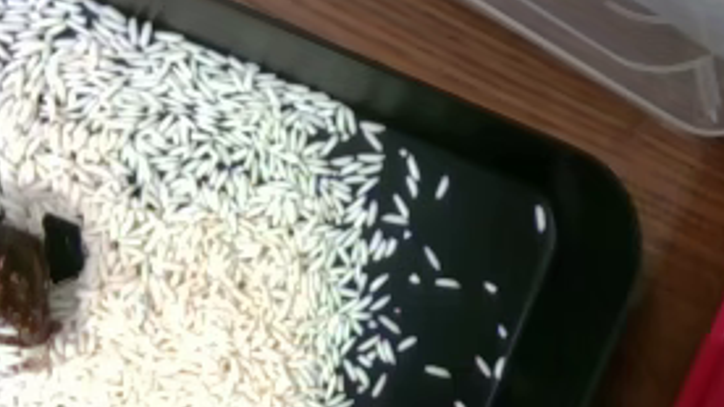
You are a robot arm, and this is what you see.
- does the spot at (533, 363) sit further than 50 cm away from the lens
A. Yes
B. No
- B
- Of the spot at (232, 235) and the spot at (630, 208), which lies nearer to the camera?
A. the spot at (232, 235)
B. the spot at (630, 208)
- B
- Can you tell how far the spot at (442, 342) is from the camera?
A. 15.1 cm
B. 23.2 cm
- B
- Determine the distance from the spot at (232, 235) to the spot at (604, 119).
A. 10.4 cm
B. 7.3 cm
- A
